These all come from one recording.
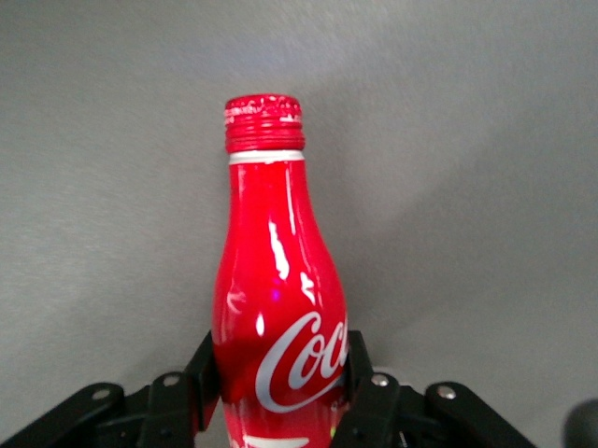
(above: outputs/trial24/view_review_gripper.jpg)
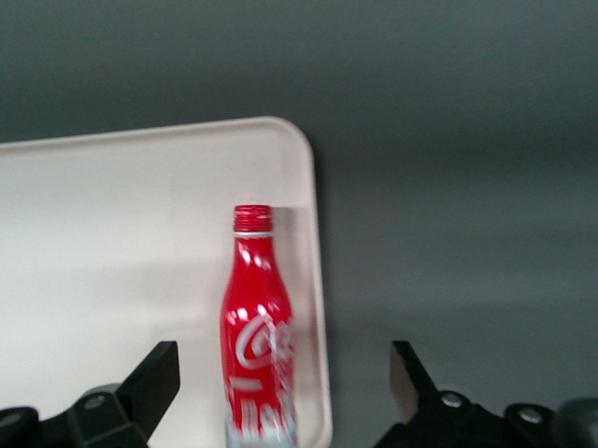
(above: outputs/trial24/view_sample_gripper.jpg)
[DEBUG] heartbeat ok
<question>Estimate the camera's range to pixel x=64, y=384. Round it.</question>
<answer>31 centimeters</answer>
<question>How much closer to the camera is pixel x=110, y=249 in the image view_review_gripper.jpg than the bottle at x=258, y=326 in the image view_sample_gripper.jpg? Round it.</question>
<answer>8 centimeters</answer>
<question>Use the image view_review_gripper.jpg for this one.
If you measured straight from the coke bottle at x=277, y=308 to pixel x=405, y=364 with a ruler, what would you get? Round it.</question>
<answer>10 centimeters</answer>
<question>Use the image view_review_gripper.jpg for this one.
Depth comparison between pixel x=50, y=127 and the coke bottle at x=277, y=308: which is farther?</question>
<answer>pixel x=50, y=127</answer>
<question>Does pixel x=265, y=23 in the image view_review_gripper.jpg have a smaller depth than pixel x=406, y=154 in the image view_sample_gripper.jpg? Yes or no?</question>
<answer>yes</answer>
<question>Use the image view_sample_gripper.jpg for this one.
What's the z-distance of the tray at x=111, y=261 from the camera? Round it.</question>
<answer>31 centimeters</answer>
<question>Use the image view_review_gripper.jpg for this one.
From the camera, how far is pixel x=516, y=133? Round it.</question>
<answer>17 centimeters</answer>
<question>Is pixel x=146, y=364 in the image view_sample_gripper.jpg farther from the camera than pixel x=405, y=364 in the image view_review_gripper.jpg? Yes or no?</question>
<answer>no</answer>
